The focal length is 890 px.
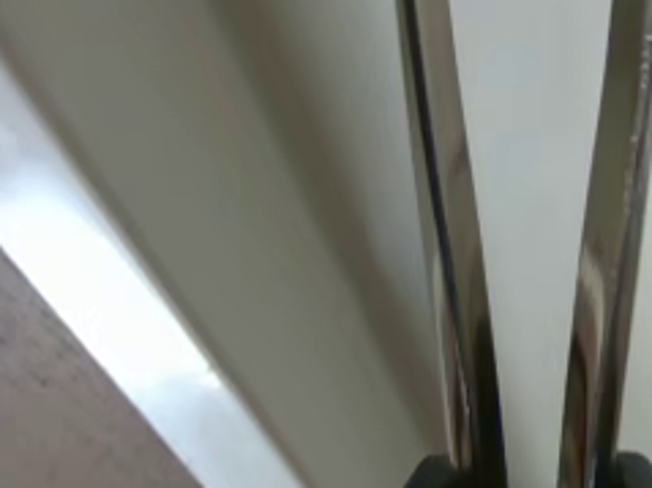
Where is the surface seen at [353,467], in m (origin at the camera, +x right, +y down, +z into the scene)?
(0.007, 0.046, 0.191)

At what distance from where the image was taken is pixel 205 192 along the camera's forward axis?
5.94 inches

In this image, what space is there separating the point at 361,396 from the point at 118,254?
0.289 ft

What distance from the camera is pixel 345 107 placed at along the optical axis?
17.1cm

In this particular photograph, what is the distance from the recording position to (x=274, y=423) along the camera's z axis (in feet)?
0.527

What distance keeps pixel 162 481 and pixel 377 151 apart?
0.129 meters

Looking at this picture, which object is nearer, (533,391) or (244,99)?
(244,99)

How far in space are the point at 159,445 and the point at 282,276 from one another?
9.5cm

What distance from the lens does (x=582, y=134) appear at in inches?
6.80

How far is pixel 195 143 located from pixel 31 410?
11.6cm

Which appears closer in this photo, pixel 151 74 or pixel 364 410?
pixel 151 74

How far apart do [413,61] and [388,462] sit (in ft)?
0.320

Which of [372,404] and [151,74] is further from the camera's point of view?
[372,404]

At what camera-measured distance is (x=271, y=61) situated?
164mm

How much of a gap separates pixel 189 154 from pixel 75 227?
2.6cm

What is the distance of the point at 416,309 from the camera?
20.7 centimetres

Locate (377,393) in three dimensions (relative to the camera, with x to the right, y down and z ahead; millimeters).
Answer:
(13, 35, 215)

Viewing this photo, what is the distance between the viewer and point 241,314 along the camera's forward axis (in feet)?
0.514

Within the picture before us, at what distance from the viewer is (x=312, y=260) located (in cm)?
18.9

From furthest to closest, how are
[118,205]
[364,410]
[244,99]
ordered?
[364,410]
[244,99]
[118,205]

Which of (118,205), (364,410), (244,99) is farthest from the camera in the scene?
(364,410)

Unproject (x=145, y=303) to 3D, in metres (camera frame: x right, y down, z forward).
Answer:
(-0.024, 0.008, 0.137)

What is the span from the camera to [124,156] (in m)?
0.130
